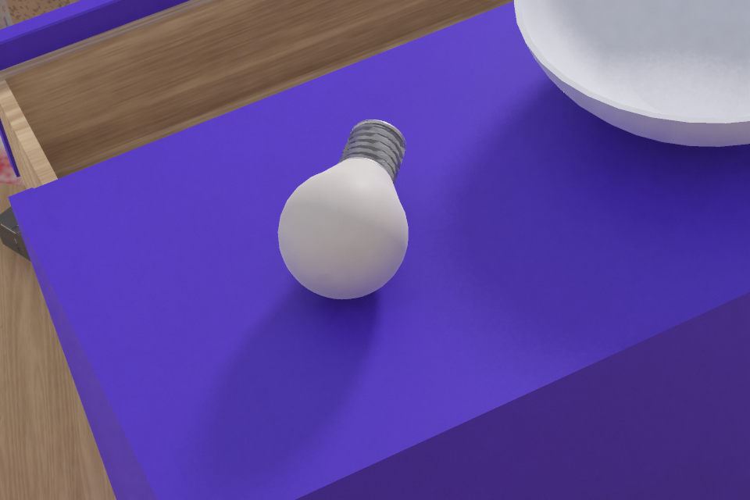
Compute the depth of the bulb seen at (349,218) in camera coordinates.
About 66.2 centimeters from the camera.
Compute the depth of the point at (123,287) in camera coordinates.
About 71.7 centimeters from the camera.
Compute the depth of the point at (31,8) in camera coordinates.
About 120.1 centimeters from the camera.
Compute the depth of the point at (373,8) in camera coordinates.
About 95.7 centimeters from the camera.
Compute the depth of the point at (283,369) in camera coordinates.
About 67.5 centimeters from the camera.
